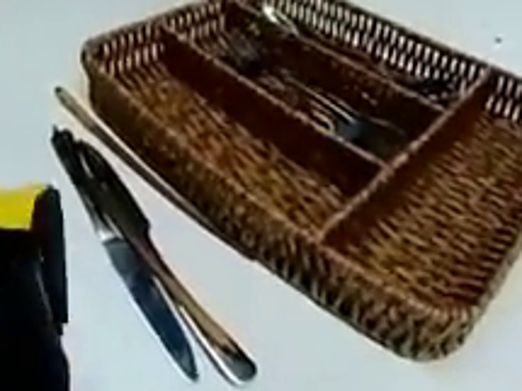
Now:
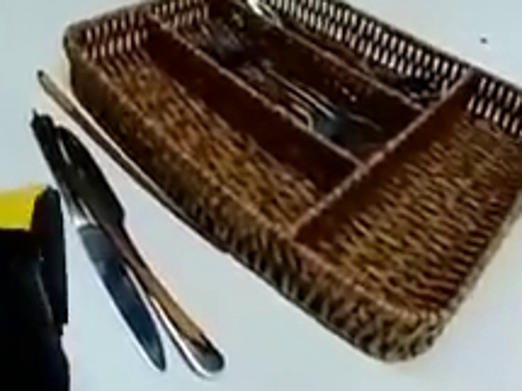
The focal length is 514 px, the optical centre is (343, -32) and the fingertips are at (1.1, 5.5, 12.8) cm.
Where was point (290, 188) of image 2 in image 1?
[315, 193]
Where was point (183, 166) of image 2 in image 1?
[207, 175]
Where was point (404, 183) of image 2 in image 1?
[428, 184]
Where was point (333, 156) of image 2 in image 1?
[357, 159]
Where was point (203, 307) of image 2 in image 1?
[232, 314]
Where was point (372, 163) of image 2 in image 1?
[396, 165]
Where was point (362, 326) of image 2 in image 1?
[393, 327]
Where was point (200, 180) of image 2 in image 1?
[225, 189]
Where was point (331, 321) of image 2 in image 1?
[362, 324]
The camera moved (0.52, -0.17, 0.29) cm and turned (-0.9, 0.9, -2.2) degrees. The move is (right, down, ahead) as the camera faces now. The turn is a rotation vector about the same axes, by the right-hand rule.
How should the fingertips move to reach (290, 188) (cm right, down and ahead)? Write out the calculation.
In image 1: (315, 193)
Lens distortion: too large to triangulate
Estimated depth ≈ 33.3 cm
Right of the camera ≈ -3.7 cm
Down from the camera ≈ 15.3 cm
Offset = (right, down, depth) - fingertips = (-3.7, 15.3, 33.3) - (1.1, 5.5, 12.8) = (-4.8, 9.8, 20.5) cm
Would the fingertips close on that exact spot? no
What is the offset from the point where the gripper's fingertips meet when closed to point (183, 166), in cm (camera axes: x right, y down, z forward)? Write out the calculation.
In image 1: (207, 175)
Lens distortion: too large to triangulate
Estimated depth ≈ 29.0 cm
Right of the camera ≈ -9.9 cm
Down from the camera ≈ 12.2 cm
Offset = (right, down, depth) - fingertips = (-9.9, 12.2, 29.0) - (1.1, 5.5, 12.8) = (-11.0, 6.7, 16.2) cm
Would the fingertips close on that exact spot? no
